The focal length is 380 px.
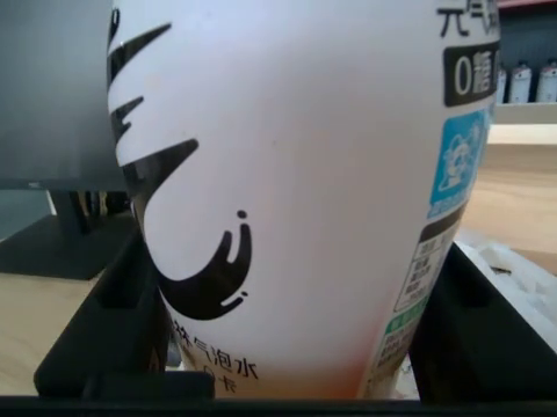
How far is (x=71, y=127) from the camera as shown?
498mm

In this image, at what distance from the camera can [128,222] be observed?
621mm

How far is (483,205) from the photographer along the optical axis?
0.489 meters

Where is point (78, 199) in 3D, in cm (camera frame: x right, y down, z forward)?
(-31.0, -1.3, 56.9)

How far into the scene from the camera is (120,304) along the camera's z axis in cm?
8.2

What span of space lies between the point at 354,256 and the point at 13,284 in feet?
1.833

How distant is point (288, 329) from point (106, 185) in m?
0.491

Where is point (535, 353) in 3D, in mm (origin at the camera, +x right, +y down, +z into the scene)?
(46, 26, 71)

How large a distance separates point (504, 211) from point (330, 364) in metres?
0.488

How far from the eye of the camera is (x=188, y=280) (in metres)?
0.071

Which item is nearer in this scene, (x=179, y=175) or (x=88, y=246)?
(x=179, y=175)

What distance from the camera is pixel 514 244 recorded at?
1.614ft

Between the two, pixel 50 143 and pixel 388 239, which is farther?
pixel 50 143

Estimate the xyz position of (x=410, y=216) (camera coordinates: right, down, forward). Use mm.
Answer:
(21, 1, 62)

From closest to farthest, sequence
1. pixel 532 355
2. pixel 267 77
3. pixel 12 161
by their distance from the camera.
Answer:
pixel 267 77
pixel 532 355
pixel 12 161

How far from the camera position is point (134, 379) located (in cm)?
6.0

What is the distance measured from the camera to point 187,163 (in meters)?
0.059

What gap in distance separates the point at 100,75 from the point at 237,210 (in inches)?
19.93

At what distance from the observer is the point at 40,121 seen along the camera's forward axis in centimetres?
50.8

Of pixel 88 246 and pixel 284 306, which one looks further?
pixel 88 246

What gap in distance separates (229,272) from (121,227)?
1.952ft

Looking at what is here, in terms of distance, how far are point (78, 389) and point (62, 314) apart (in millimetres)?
423

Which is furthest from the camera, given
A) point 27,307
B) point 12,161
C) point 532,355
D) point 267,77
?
point 12,161
